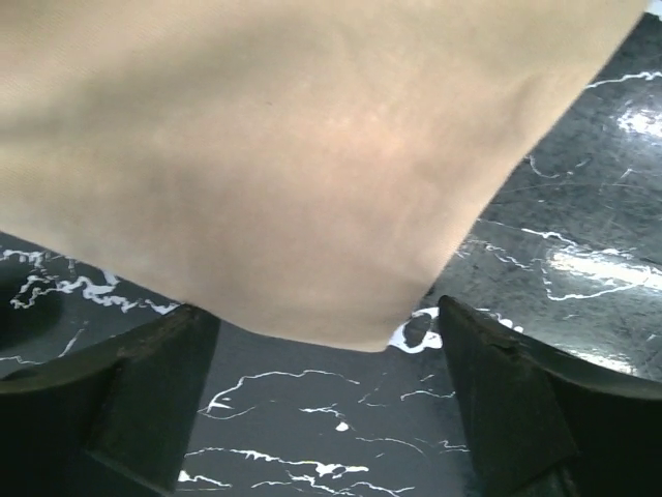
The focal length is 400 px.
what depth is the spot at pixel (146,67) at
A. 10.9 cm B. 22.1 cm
A
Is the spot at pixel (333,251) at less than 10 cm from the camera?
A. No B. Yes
A
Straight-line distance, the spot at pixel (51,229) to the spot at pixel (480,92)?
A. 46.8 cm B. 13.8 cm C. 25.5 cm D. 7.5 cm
B
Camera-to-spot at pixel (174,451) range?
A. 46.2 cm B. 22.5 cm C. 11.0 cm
C
